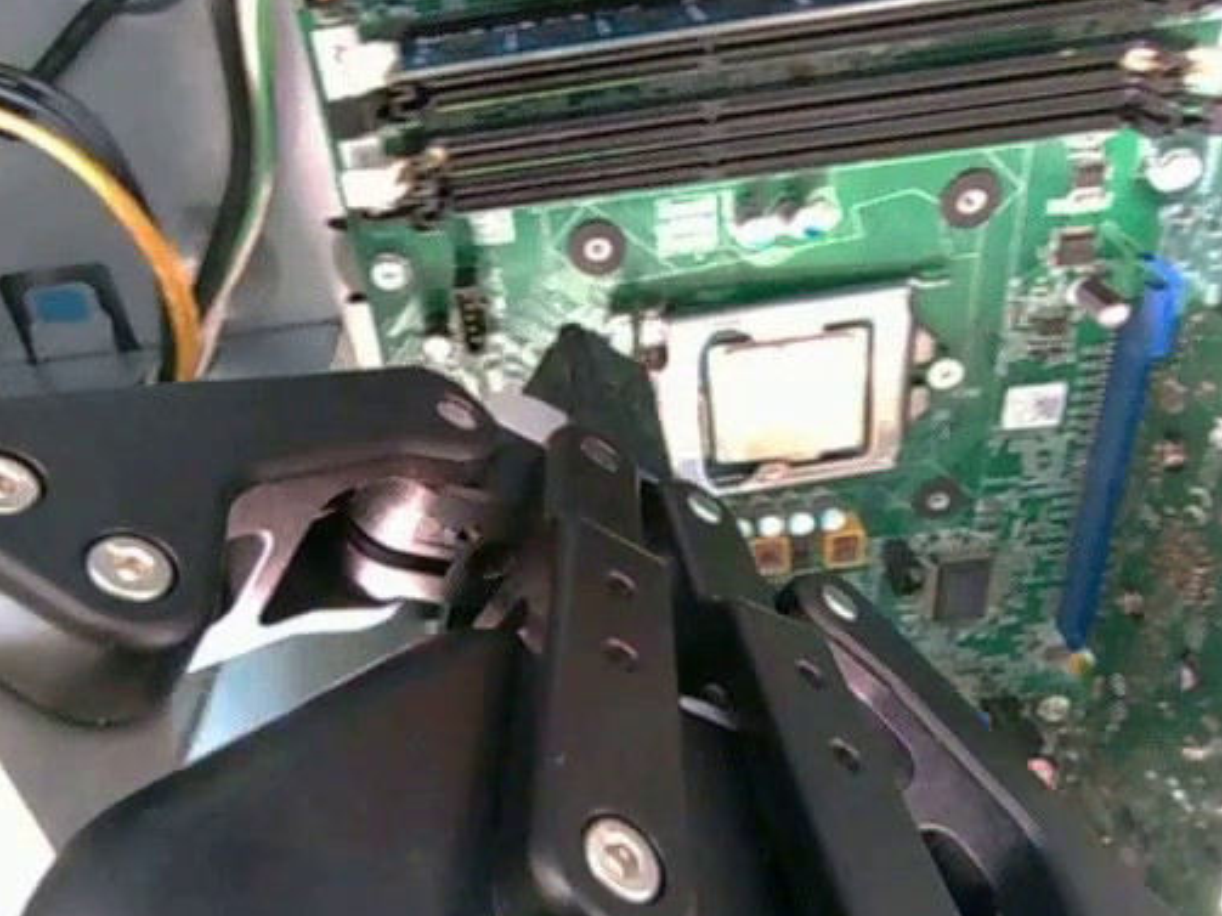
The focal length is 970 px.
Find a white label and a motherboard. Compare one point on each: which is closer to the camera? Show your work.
White label: pixel (1033, 409), depth ≈ 21.8 cm
Motherboard: pixel (902, 161), depth ≈ 18.8 cm
Depths: 18.8 < 21.8
Answer: motherboard
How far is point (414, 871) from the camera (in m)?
0.07
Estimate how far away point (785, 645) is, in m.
0.10
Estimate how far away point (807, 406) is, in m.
0.21
